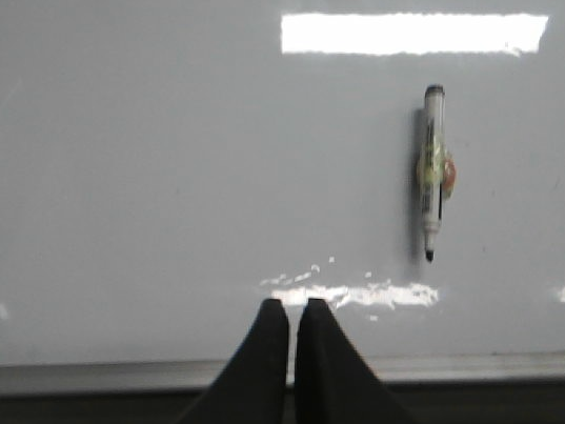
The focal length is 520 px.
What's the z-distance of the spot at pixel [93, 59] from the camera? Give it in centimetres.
Somewhere near 38.7 centimetres.
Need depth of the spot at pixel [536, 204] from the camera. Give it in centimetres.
39.3 centimetres.
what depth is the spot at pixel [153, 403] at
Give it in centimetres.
I'd say 35.4 centimetres.
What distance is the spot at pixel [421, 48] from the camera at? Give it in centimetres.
Somewhere near 41.0 centimetres.
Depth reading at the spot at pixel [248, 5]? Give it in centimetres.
I'd estimate 40.6 centimetres.
